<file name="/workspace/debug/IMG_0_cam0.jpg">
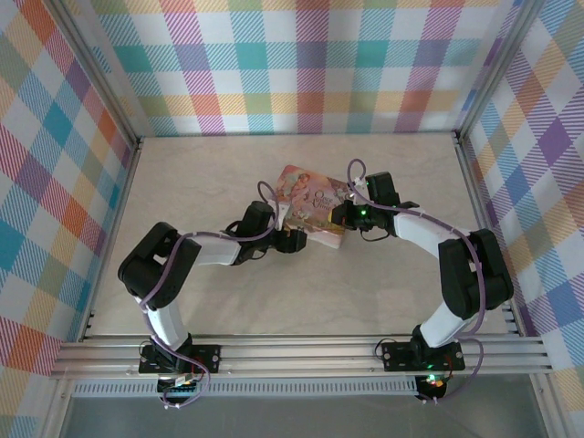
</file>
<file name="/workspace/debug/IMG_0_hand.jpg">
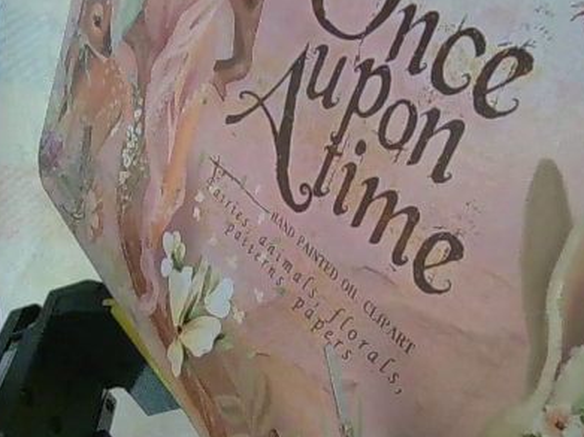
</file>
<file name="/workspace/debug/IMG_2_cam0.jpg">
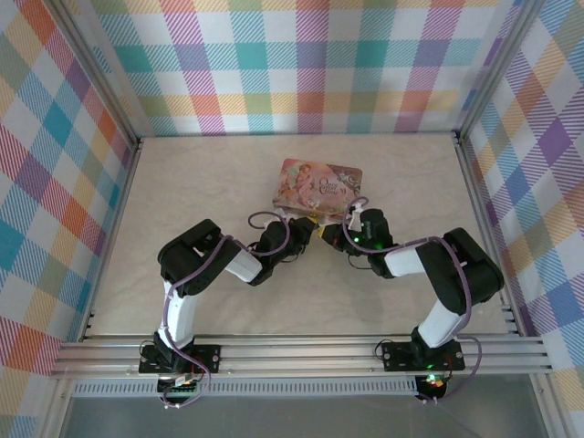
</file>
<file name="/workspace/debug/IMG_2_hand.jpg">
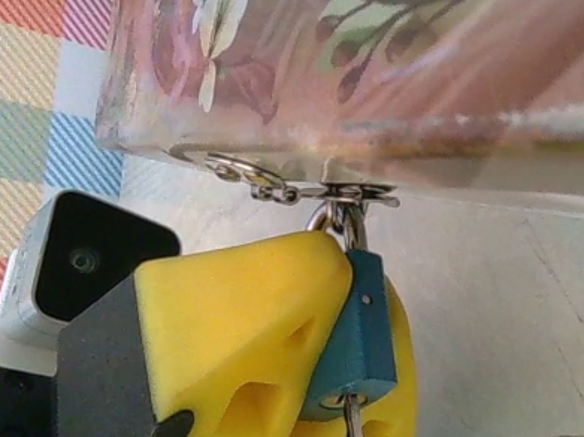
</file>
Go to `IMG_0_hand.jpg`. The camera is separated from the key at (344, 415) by 4 inches.
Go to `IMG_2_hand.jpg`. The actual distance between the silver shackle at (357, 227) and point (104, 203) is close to 4 inches.
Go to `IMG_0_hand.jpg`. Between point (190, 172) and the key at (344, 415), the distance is 3 inches.
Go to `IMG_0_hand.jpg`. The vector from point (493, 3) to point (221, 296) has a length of 3 inches.
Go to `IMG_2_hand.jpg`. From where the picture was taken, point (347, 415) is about 4 inches away.
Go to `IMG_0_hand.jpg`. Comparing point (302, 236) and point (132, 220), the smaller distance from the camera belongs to point (302, 236).
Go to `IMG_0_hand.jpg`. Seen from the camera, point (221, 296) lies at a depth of 5 inches.
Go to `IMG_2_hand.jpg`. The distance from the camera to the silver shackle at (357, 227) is 4 inches.
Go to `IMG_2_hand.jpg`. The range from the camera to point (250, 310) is 4 inches.
